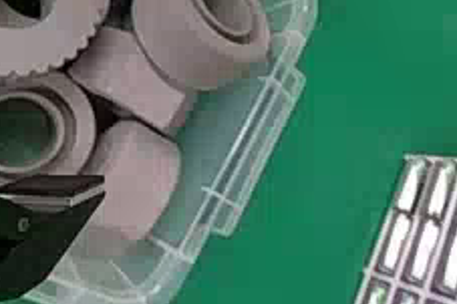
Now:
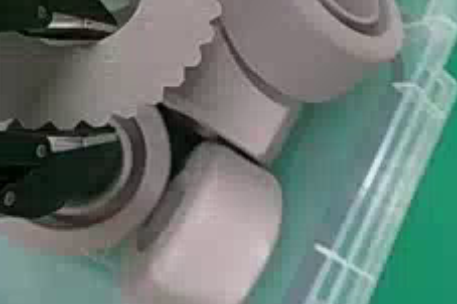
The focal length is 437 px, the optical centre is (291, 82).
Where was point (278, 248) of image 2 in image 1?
[176, 194]
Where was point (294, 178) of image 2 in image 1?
[190, 145]
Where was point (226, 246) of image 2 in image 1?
[138, 190]
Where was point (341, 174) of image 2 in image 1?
[221, 140]
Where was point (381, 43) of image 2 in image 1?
[249, 49]
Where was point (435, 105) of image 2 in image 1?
[288, 92]
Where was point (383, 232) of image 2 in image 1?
[248, 177]
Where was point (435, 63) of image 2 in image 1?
[289, 63]
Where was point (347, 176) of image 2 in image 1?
[225, 141]
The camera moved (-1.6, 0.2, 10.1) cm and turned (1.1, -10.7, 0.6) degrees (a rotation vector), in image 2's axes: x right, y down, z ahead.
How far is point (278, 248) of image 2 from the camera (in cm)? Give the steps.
Same point in image 1: (176, 194)
Lens distortion: small
With the camera's turn undone = (176, 194) rotated by (-1.1, 10.7, -0.6) degrees = (261, 200)
Disparity in y = 200 - 248 = -48 px
Pixels from centre = 200 - 82 = 118 px
Depth = (focal length · move down - pixels from centre · move ahead) / disparity = (437 · 0.2 - 118 · 10.1) / (-48) = (87.4 - 1191.8) / (-48) = -1104.4 / (-48) = 23.0 cm
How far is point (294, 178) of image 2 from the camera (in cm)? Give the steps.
Same point in image 1: (190, 145)
Lens distortion: small
With the camera's turn undone = (190, 145) rotated by (-1.1, 10.7, -0.6) degrees = (274, 153)
Disparity in y = 153 - 178 = -25 px
Pixels from centre = 153 - 82 = 71 px
Depth = (focal length · move down - pixels from centre · move ahead) / disparity = (437 · 0.2 - 71 · 10.1) / (-25) = (87.4 - 717.1) / (-25) = -629.7 / (-25) = 25.2 cm
